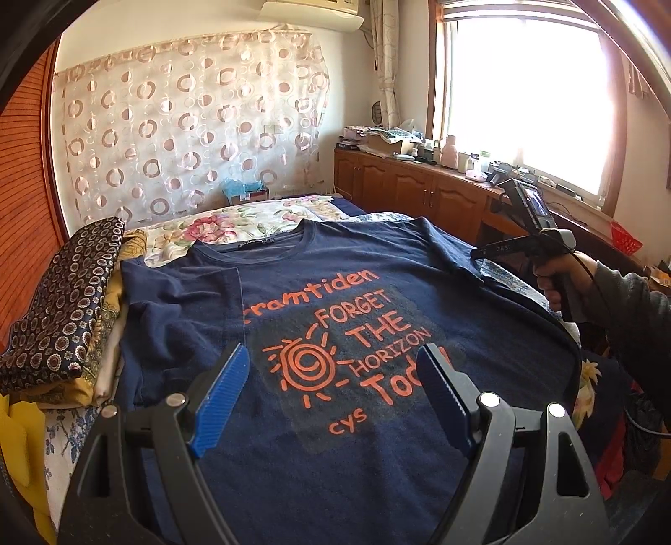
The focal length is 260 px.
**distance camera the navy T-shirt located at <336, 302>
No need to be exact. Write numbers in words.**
Twenty-nine centimetres.

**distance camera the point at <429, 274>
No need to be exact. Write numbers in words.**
Thirty-three centimetres.

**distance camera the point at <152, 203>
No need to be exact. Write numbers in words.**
One hundred fifty-four centimetres.

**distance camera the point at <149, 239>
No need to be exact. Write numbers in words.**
Ninety-eight centimetres.

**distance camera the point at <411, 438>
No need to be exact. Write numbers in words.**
Sixteen centimetres.

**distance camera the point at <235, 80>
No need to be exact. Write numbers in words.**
One hundred thirty-eight centimetres.

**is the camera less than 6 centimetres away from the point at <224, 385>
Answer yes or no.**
No.

